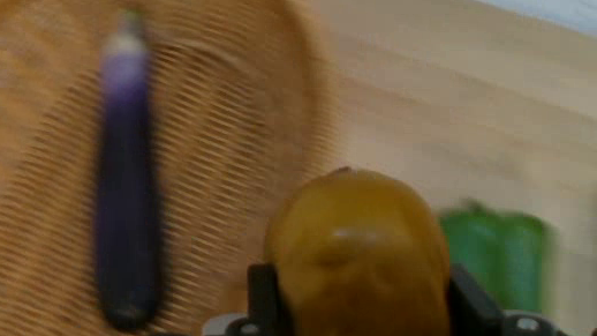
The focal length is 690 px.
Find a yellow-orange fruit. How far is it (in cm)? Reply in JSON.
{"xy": [362, 274], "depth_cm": 16.0}
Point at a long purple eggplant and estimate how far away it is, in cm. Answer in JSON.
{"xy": [126, 214], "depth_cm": 40.6}
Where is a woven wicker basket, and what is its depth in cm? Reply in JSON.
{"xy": [10, 283], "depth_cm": 44.1}
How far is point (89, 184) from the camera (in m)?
0.444
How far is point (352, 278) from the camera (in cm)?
16.0
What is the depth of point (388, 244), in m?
0.162
